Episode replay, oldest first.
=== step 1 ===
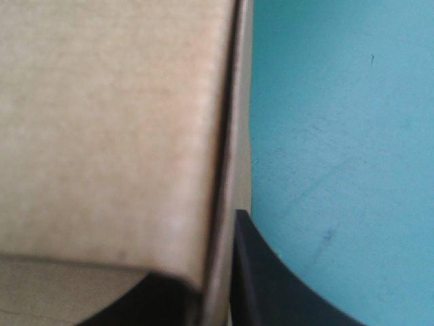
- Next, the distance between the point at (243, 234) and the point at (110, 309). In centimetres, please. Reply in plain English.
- Between the point at (243, 234) and the point at (110, 309), the distance is 4.6 cm.
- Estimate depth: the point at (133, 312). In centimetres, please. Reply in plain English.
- The depth at the point at (133, 312) is 6.2 cm.
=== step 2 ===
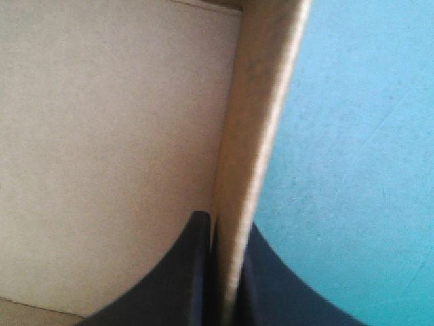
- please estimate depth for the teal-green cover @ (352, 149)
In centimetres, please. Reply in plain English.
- The picture puts the teal-green cover @ (352, 149) at a depth of 19.0 cm.
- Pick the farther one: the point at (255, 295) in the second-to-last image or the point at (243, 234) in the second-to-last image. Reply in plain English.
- Comparing the point at (255, 295) in the second-to-last image with the point at (243, 234) in the second-to-last image, the object at greater depth is the point at (243, 234) in the second-to-last image.
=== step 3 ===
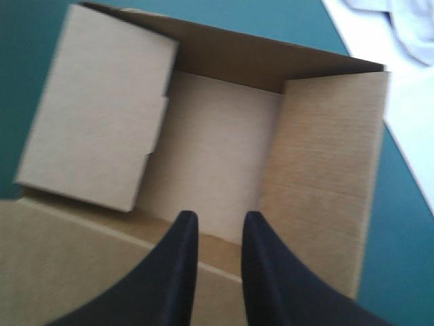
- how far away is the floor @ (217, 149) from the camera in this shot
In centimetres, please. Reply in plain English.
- As far as I can tell, the floor @ (217, 149) is 38.0 cm from the camera.
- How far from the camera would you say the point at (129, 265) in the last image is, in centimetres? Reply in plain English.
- The z-distance from the camera to the point at (129, 265) in the last image is 24.3 cm.
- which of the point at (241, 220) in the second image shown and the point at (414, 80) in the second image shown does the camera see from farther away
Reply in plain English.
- Of the two, the point at (241, 220) in the second image shown and the point at (414, 80) in the second image shown, the farther is the point at (414, 80) in the second image shown.
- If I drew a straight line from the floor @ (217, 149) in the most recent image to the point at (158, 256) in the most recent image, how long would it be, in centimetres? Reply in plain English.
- From the floor @ (217, 149) in the most recent image to the point at (158, 256) in the most recent image it is 29.5 cm.
